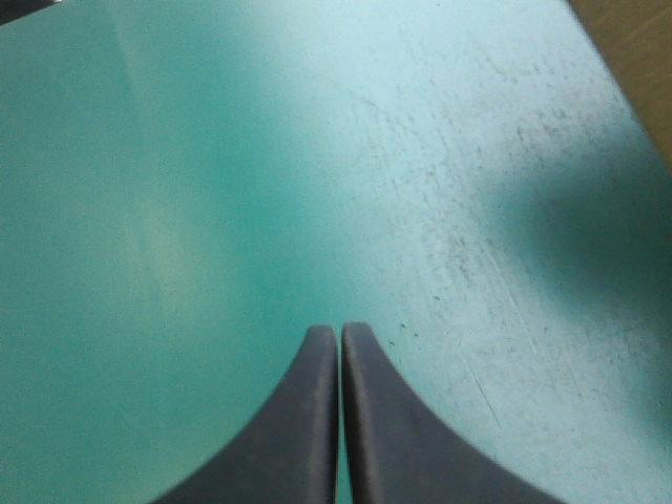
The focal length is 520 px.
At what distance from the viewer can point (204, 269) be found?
1.298 ft

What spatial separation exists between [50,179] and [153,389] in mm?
215

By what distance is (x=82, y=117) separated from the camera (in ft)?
1.564

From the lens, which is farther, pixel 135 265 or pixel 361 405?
pixel 135 265

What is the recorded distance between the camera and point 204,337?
0.375 m

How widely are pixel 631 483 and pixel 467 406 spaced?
0.314 feet

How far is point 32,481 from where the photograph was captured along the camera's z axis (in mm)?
357

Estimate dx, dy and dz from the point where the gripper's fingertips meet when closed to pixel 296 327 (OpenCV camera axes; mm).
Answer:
(-26, 40, 245)

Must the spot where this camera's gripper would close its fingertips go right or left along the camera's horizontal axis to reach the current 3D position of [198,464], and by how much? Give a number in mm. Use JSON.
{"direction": "left", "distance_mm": 88}

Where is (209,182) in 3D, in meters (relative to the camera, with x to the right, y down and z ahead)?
(-0.100, -0.036, 0.425)

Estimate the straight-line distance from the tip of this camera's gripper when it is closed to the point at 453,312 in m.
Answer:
0.245

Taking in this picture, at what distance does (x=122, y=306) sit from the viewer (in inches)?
15.61

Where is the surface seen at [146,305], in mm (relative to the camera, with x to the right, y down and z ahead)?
(-140, 60, 393)

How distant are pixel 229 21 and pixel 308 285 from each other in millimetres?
272

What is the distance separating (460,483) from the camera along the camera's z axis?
0.061m

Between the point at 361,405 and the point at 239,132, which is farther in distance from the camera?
the point at 239,132

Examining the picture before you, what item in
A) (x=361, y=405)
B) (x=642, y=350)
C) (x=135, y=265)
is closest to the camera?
(x=361, y=405)

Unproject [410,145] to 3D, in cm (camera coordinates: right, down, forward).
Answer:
(6.1, -6.3, 40.4)

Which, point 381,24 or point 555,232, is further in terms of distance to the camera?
point 381,24

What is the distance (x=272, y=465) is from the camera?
66 mm

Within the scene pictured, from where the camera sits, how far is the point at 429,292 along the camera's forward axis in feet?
1.174

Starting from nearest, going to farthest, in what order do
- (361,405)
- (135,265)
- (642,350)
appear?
(361,405)
(642,350)
(135,265)

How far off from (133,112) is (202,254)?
0.160 m

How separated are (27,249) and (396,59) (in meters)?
0.343

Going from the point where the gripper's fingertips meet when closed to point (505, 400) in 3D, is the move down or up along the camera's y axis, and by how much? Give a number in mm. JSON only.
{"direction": "down", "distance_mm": 77}

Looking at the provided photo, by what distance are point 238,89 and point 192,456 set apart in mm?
294

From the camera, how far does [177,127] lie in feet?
1.485
